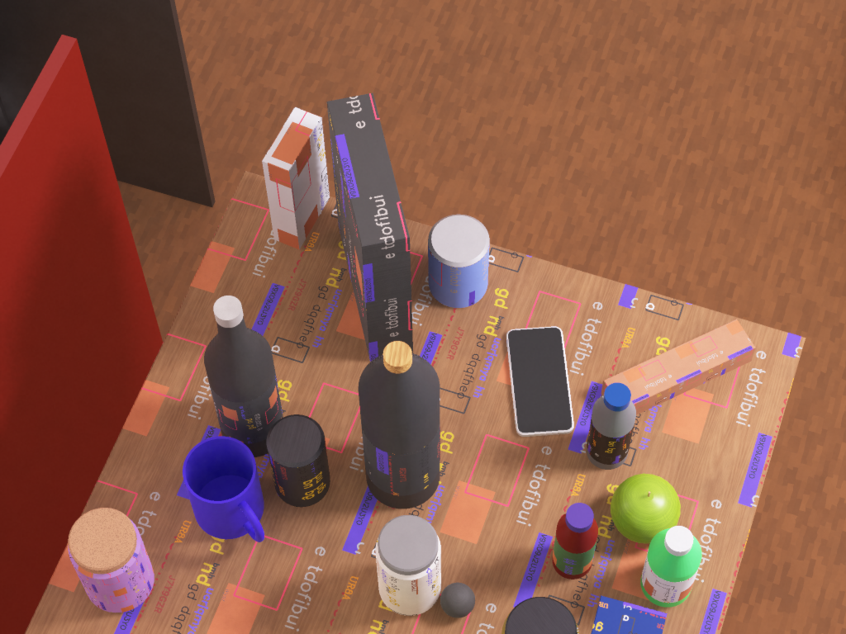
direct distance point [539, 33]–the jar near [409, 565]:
6.1 ft
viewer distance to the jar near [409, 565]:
6.5 ft
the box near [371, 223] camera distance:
6.7 ft
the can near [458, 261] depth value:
7.2 ft
